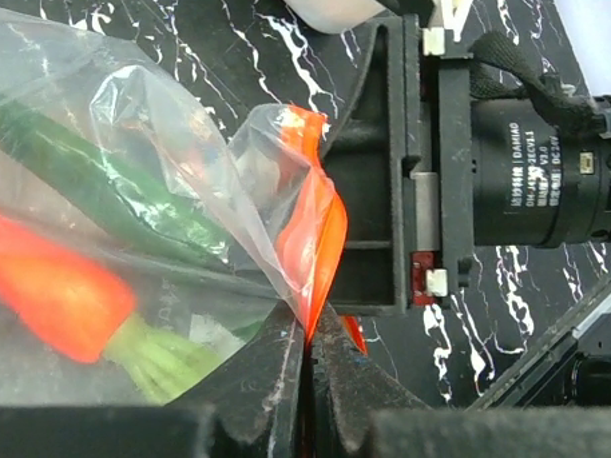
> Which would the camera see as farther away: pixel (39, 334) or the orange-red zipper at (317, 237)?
pixel (39, 334)
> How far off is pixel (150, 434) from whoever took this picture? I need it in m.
0.035 m
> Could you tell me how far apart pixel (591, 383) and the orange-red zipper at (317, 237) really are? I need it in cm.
46.9 cm
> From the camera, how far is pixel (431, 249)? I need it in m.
0.198 m
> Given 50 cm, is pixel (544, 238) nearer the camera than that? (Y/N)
Y
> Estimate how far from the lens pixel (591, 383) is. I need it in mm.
498 mm
